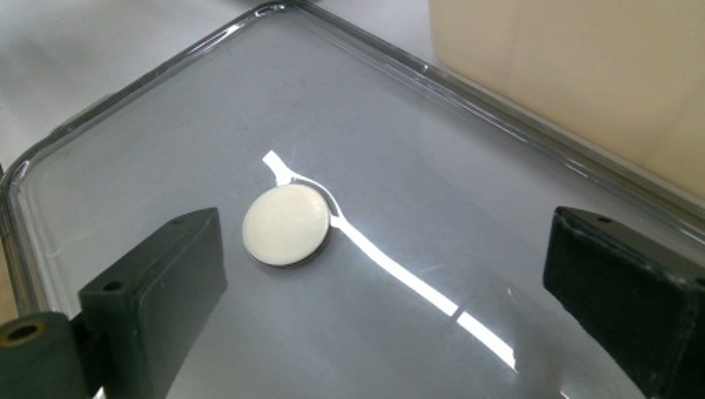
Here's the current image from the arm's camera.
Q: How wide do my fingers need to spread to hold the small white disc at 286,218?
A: 1.4 inches
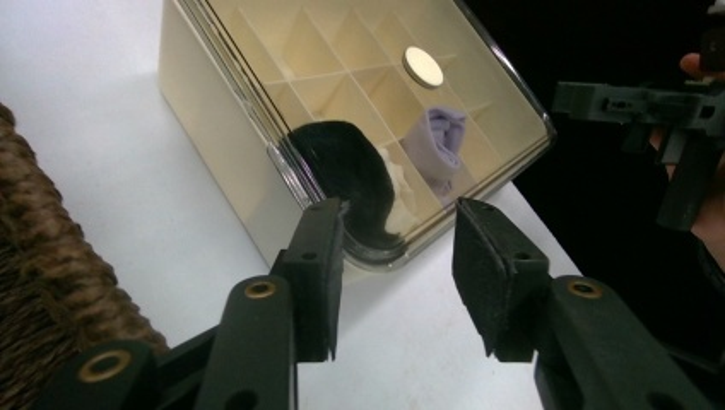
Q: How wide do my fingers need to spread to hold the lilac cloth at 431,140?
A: 1.5 inches
